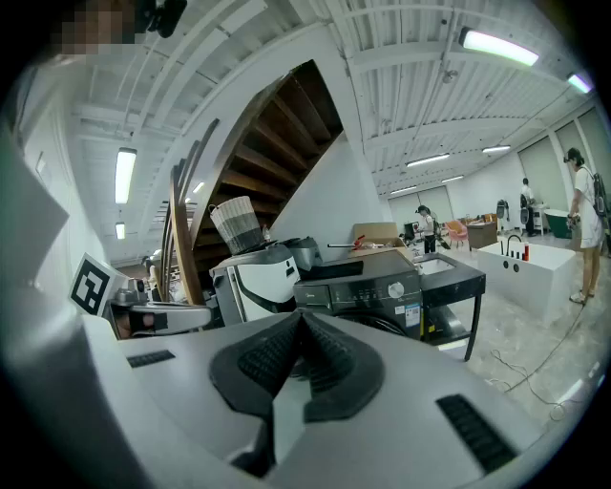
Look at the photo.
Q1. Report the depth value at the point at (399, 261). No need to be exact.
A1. About 2 feet.

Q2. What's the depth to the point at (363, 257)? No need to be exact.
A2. Close to 3 feet.

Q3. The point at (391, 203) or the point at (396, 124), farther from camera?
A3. The point at (391, 203) is the more distant one.

